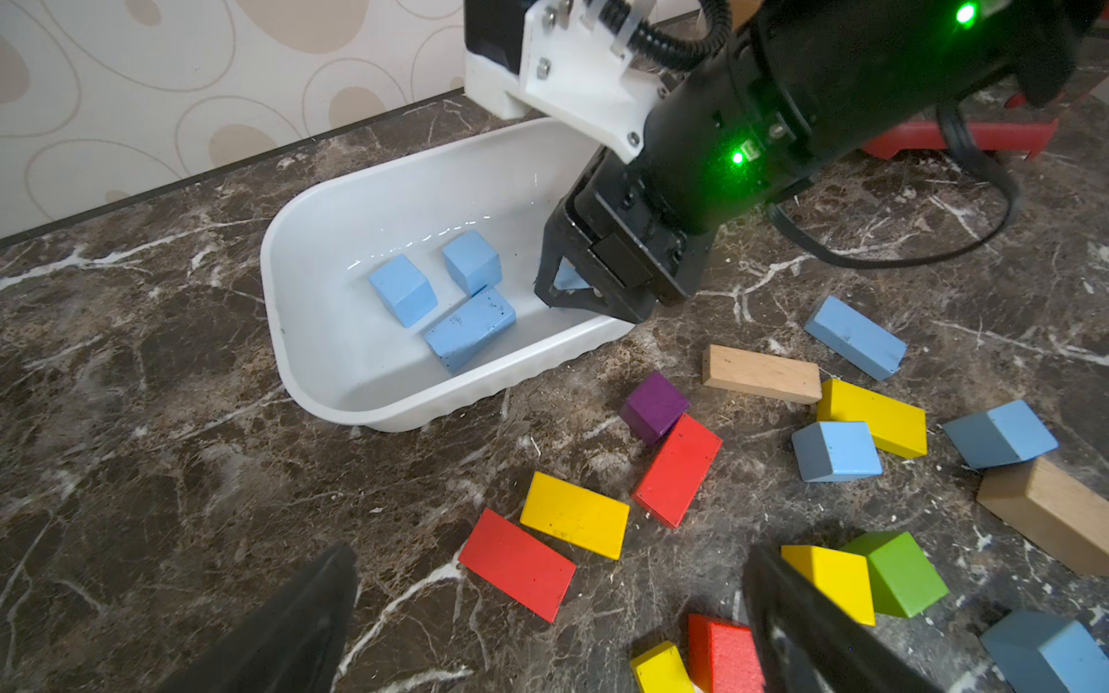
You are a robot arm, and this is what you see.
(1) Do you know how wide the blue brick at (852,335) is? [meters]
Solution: Approx. 0.032 meters.
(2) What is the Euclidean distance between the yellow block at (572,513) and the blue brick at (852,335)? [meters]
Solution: Approx. 0.234 meters.
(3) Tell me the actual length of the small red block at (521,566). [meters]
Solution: Approx. 0.059 meters.
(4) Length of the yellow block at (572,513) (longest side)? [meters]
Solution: Approx. 0.059 meters.
